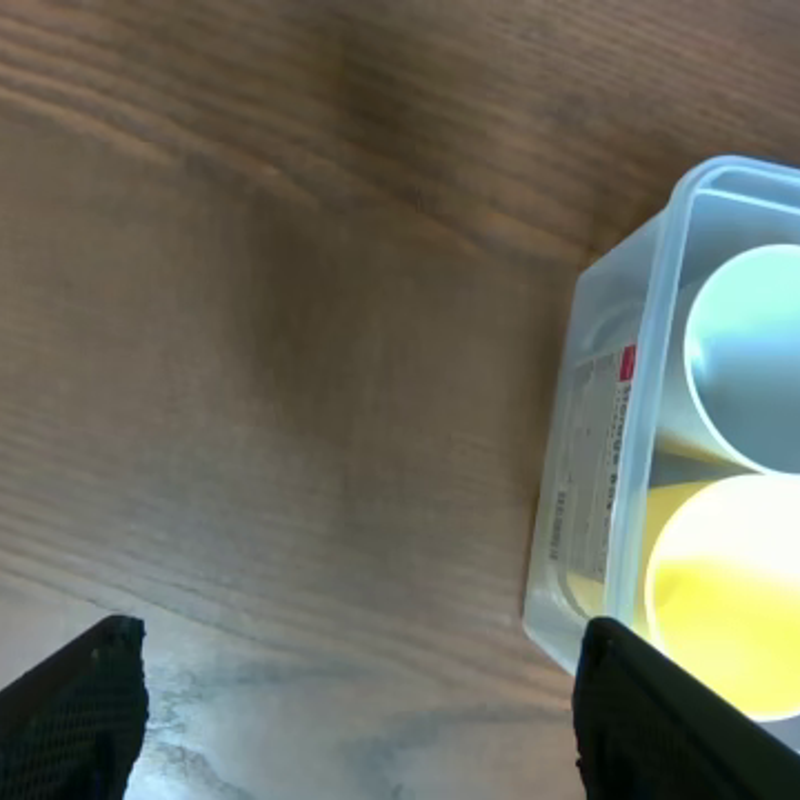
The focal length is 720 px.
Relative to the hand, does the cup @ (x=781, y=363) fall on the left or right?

Right

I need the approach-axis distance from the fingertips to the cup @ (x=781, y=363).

Approx. 16.7 centimeters

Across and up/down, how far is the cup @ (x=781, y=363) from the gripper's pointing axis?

Right: 15.6 centimeters / down: 2.9 centimeters

